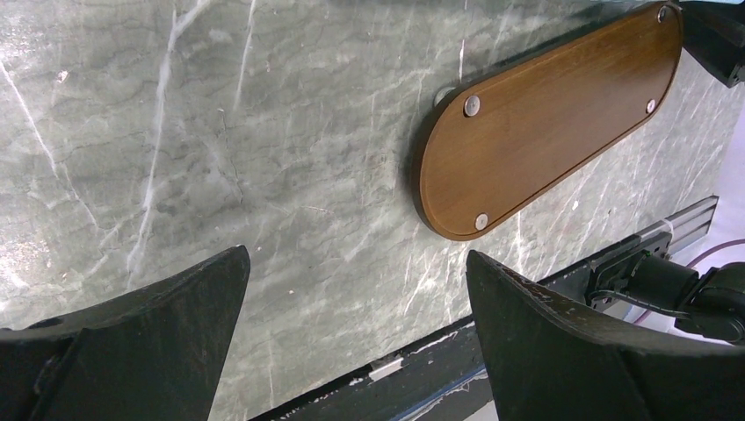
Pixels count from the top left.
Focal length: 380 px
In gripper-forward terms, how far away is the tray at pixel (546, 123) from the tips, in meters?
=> 0.136 m ahead.
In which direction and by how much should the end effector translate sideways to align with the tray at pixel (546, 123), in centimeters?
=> From here, 12.7 cm right.
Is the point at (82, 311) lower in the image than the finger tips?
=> Yes.
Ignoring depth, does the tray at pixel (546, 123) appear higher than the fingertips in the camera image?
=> Yes.
